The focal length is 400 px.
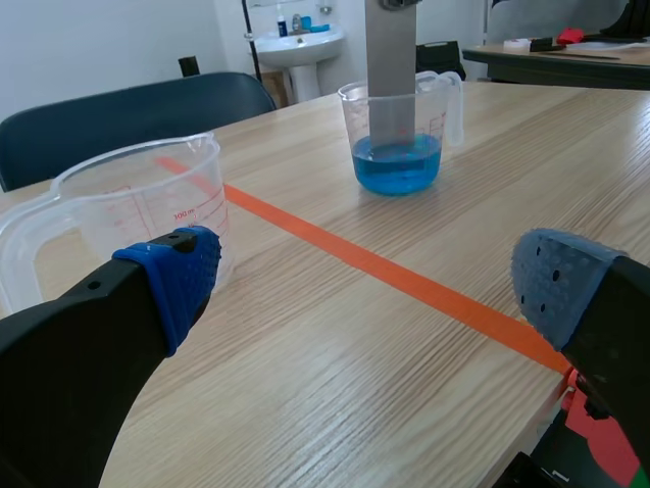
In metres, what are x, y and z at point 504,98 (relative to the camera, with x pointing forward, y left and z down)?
(0.609, -0.273, -0.222)

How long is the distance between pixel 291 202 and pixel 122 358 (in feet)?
0.969

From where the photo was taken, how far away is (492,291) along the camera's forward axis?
0.229 m

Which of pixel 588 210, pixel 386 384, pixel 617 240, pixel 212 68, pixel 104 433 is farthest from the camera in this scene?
pixel 212 68

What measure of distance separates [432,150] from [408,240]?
0.307 feet

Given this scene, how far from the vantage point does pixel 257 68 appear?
206.4 cm

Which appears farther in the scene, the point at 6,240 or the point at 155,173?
the point at 155,173

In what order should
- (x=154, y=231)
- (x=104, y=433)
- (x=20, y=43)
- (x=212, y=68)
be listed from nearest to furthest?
(x=104, y=433), (x=154, y=231), (x=20, y=43), (x=212, y=68)

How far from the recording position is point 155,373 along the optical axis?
20.5 centimetres

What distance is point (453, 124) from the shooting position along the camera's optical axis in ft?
1.365

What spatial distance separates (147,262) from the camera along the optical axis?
8.8 cm

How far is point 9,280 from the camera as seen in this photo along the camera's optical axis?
0.607 ft

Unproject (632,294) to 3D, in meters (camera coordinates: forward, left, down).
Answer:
(0.072, -0.056, 0.009)

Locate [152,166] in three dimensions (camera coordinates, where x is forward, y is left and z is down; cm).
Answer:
(26.8, 11.5, -5.1)

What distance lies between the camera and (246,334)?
22.3 cm

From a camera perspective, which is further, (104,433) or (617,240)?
(617,240)

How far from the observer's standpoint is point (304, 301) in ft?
0.792

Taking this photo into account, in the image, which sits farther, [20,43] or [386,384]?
[20,43]

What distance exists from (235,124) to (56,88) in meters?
1.726

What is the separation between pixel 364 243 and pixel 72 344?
237 mm

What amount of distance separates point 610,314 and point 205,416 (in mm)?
162

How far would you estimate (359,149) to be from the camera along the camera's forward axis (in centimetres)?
33.8

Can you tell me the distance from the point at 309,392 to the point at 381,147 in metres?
0.209
